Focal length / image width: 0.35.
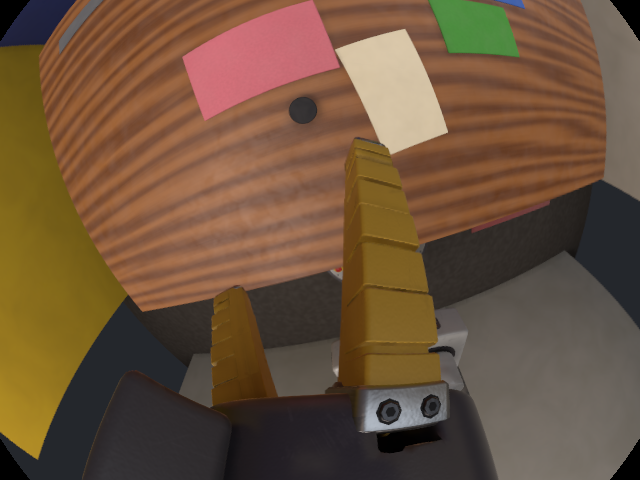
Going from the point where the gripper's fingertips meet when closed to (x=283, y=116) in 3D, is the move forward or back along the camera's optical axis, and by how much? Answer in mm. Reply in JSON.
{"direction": "forward", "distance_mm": 183}

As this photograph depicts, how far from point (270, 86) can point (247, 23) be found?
0.426 ft

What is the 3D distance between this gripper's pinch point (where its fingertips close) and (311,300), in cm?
147.6

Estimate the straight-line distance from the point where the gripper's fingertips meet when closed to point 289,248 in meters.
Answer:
0.310

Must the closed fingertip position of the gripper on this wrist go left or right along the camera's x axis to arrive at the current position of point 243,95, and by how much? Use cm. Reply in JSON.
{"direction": "left", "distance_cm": 12.9}

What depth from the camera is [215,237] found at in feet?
1.411

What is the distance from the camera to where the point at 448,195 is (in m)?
0.387

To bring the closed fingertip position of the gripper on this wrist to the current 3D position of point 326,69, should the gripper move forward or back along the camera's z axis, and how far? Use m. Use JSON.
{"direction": "forward", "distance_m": 0.142}

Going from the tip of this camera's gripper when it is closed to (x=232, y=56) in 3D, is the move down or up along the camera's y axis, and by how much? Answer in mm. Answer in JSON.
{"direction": "up", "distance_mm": 314}

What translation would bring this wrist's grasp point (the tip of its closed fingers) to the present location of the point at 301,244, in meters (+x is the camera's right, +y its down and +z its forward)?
(-0.042, -0.009, 0.299)

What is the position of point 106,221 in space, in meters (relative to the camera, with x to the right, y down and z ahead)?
(-0.555, -0.048, 0.403)

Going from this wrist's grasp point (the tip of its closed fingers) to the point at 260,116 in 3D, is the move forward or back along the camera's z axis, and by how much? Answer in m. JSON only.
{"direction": "forward", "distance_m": 0.181}

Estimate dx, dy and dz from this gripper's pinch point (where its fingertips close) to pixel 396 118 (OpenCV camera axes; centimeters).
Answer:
(11.9, -21.7, 18.1)

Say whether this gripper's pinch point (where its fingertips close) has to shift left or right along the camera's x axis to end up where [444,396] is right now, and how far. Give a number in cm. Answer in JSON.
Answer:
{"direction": "right", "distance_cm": 1.7}

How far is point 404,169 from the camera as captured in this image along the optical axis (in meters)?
0.366

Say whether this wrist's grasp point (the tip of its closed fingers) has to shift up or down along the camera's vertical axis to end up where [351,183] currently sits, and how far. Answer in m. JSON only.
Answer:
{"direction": "up", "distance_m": 0.038}

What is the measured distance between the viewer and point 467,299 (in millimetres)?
1595

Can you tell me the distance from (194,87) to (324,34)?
23.0cm

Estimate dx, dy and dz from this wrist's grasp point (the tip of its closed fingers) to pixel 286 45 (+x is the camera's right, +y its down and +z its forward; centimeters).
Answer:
(-5.8, -32.0, 11.9)

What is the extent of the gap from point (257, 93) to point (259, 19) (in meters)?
0.138
